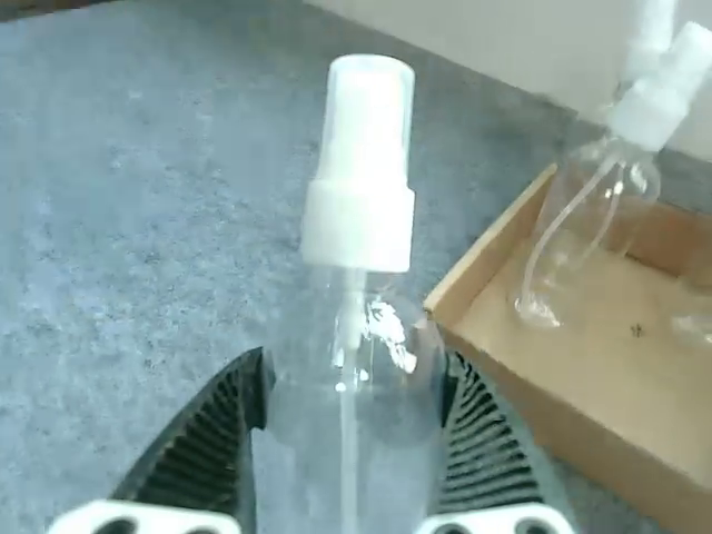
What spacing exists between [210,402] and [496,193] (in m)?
0.28

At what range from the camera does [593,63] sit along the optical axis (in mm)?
410

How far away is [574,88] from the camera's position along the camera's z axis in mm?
430

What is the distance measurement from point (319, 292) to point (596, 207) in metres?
0.16

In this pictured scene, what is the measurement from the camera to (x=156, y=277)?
271mm

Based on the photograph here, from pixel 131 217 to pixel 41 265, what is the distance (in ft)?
0.18

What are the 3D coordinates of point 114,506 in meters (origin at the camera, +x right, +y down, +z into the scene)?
(-0.036, 0.034, 0.071)

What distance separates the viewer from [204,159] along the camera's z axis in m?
0.35

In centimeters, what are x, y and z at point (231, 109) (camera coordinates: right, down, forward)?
(-10.9, -12.6, 40.2)

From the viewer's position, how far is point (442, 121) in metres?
0.41

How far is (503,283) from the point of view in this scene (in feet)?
0.92

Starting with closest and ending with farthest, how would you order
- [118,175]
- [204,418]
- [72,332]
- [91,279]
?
[204,418] < [72,332] < [91,279] < [118,175]

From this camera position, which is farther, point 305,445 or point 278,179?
point 278,179

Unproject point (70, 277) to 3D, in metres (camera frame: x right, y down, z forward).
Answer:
(-0.158, 0.005, 0.268)

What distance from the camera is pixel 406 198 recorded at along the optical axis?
107mm

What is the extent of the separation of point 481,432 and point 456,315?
156mm

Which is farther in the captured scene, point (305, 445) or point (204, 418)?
point (305, 445)

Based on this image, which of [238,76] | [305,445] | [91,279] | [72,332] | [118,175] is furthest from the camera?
[238,76]

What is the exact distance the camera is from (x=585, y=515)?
195mm

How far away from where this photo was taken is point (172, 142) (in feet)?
1.19

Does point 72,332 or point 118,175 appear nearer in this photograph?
point 72,332

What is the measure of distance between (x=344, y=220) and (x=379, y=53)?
44.0 cm

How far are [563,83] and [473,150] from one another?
126mm
